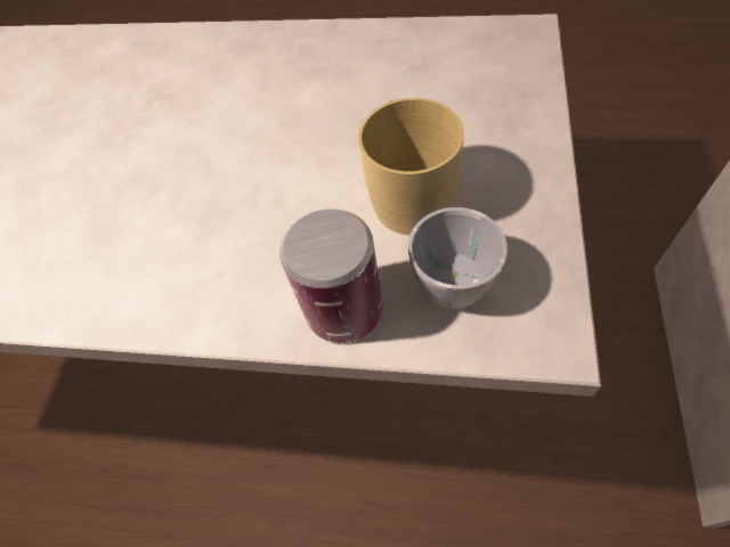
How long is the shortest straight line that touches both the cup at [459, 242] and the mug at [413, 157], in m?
roughly 0.015 m

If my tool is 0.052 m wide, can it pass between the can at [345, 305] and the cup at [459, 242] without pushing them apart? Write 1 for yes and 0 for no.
0

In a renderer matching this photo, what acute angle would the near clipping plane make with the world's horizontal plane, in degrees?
roughly 32°

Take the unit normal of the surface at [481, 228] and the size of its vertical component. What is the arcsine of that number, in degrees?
roughly 8°

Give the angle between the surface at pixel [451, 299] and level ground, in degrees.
roughly 78°

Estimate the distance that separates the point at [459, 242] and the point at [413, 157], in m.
roughly 0.115 m

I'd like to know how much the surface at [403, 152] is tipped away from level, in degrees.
roughly 85°

